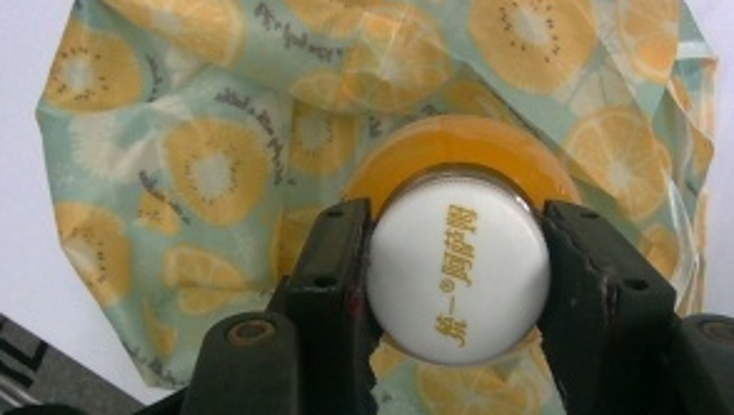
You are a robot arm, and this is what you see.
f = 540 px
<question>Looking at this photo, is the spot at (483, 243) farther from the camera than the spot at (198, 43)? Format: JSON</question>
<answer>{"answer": false}</answer>
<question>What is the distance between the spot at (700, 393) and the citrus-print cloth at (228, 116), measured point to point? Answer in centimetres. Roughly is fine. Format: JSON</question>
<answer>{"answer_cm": 20}</answer>
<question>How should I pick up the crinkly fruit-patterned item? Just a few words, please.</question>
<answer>Gently pinch a loose fold.</answer>
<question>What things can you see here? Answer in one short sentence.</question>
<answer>A white-capped amber container held between dark gripper jaws, and a crinkled fruit-print sheet or bag on a pale surface.</answer>
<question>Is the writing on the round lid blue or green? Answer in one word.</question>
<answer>Gold.</answer>
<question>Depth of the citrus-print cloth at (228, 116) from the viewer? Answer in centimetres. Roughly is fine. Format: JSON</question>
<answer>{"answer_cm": 23}</answer>
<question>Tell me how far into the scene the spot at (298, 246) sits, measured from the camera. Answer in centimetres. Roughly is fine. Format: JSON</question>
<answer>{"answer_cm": 28}</answer>
